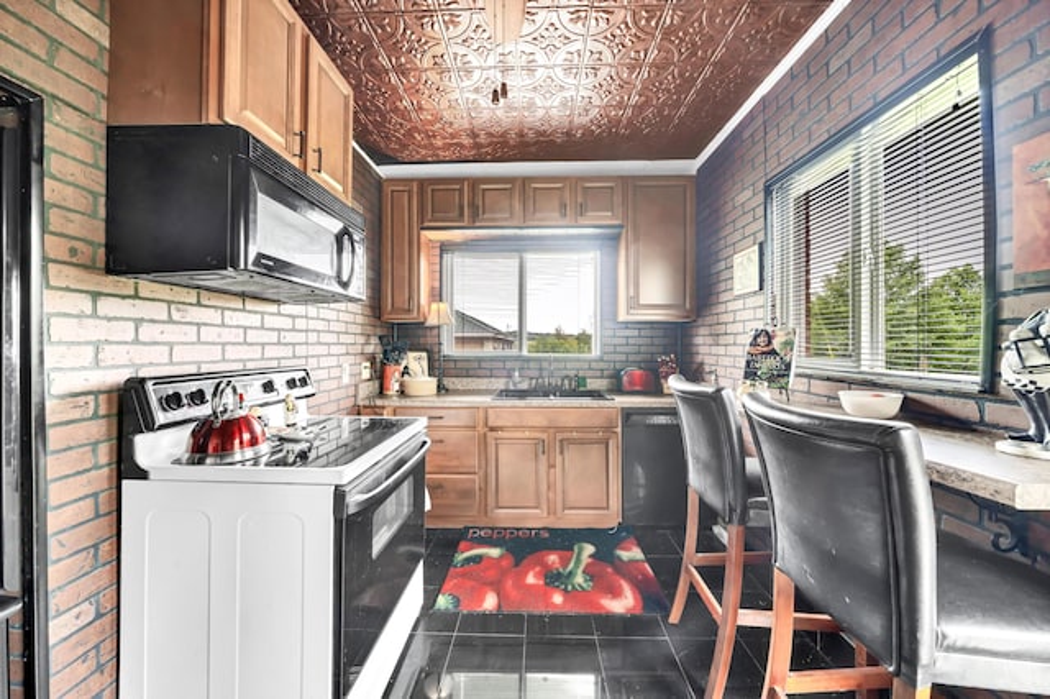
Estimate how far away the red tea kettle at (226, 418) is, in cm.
131.5
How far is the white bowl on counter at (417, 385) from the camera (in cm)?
316.4
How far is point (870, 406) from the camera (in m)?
1.383
